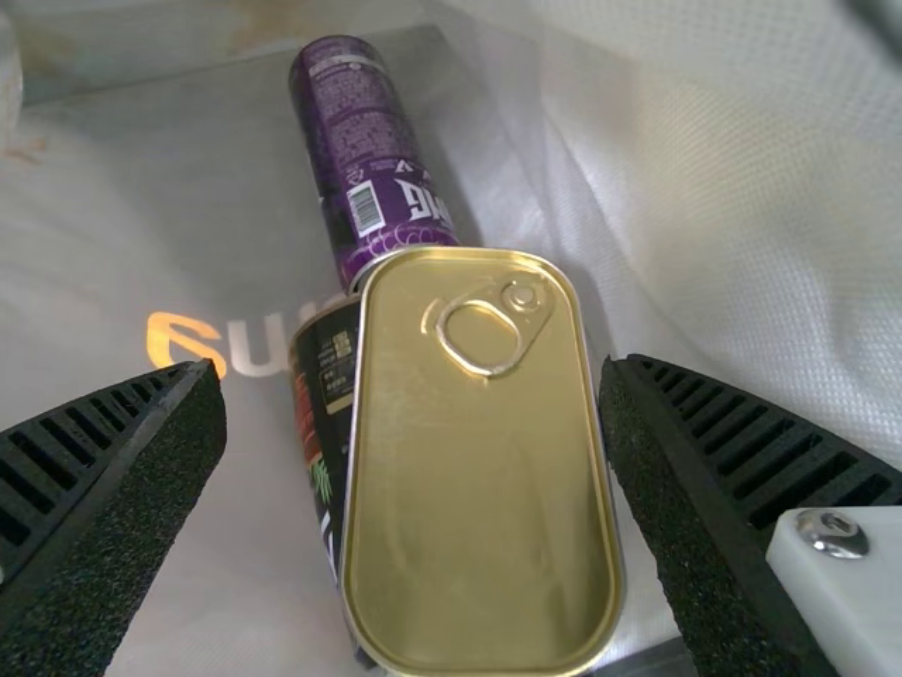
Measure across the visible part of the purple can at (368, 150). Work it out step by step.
Real span: about 5.4 cm
Opposite edges: (315, 174), (413, 131)
Apparent span = sqrt((413 - 315)^2 + (174 - 131)^2) = 107 px
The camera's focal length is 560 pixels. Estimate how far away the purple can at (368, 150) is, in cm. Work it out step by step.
Distance = focal length * real span / apparent span = 560 * 5.4 / 107 = 28.3 cm
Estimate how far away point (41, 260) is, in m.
0.290
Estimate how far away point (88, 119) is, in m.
0.333
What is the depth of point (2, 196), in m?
0.307
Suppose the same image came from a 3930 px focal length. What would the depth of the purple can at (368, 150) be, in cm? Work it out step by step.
Distance = focal length * real span / apparent span = 3930 * 5.4 / 107 = 198.3 cm
